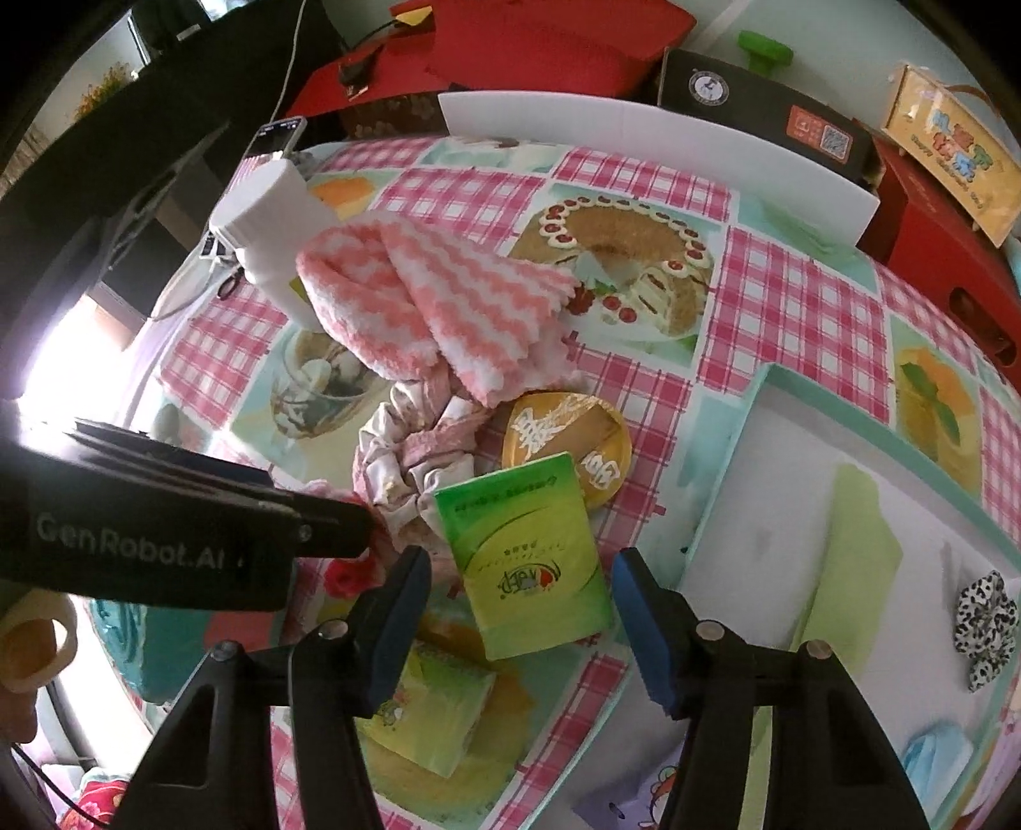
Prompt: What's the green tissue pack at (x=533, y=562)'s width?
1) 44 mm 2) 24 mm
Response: 1) 44 mm

